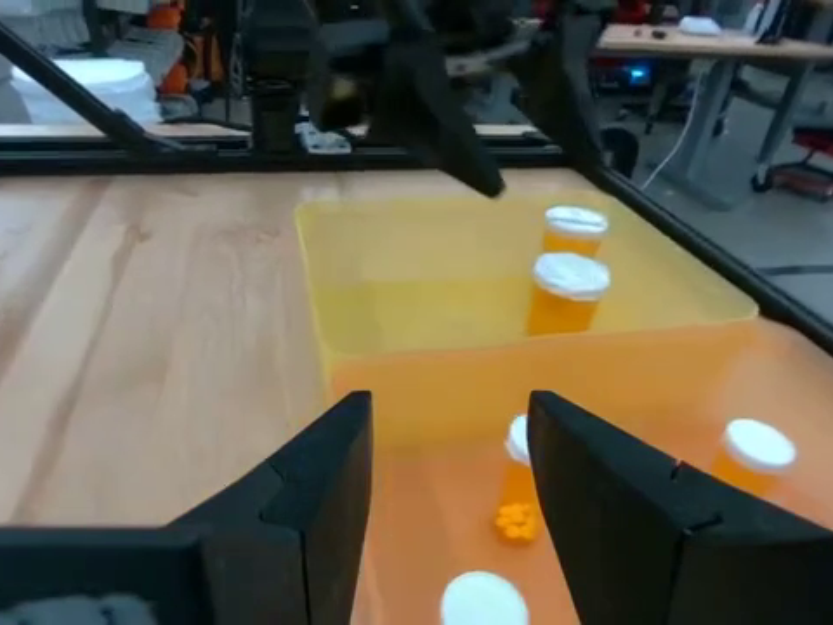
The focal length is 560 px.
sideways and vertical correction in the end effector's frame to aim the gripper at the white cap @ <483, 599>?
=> 0.017 meters right; 0.088 meters down.
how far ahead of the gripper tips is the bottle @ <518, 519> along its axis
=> 0.111 meters.
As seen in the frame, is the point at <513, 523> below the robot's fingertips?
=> Yes.
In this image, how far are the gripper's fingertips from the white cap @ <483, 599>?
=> 0.097 meters.
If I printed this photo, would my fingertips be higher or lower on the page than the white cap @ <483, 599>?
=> Higher.
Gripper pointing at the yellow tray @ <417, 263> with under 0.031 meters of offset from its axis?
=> No.
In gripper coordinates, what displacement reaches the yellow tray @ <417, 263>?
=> 0.006 meters right; 0.062 meters down; 0.337 meters forward.
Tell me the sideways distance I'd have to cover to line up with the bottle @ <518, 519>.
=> 0.045 meters right.
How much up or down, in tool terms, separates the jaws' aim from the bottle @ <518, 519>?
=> 0.122 meters down.
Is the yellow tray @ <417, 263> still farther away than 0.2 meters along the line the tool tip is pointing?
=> Yes.
